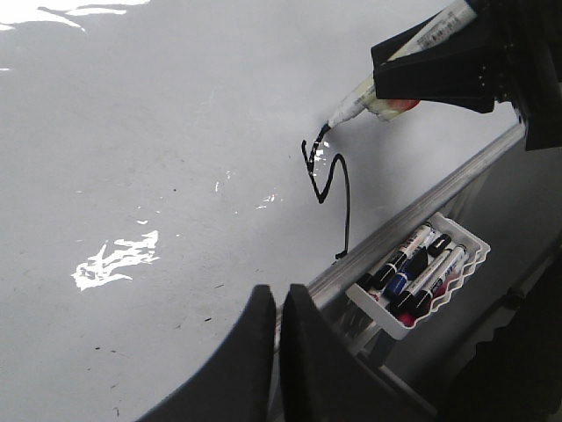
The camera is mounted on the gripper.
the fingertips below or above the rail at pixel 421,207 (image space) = below
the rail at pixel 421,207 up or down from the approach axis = down
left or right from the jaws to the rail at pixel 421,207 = right
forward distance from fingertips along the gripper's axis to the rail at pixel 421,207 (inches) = 9.9
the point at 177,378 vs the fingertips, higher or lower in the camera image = lower
